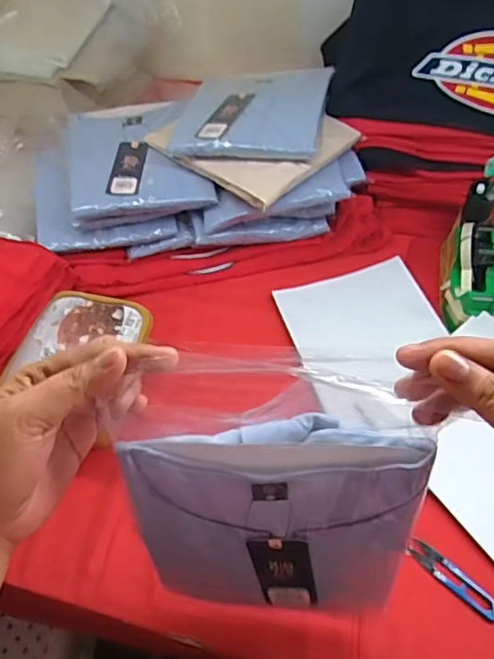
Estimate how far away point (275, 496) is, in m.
0.409
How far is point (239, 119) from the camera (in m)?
0.828
